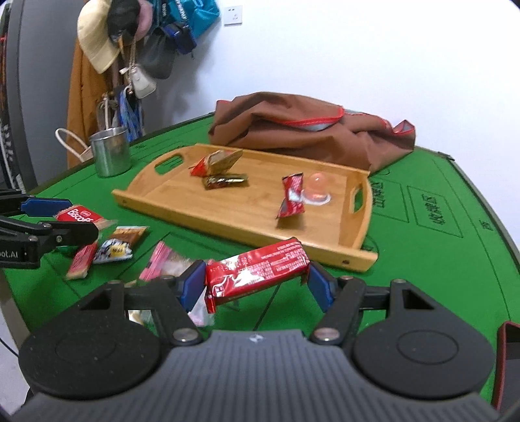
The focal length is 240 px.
Measured point to point, the counter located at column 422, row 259 and the red wrapped bar located at column 257, row 266 are 24.9 centimetres apart.
The longest side of the red wrapped bar is approximately 6.3 centimetres.
Comparing how far the red wrapped bar and the counter are from the camera, the farther is the counter.
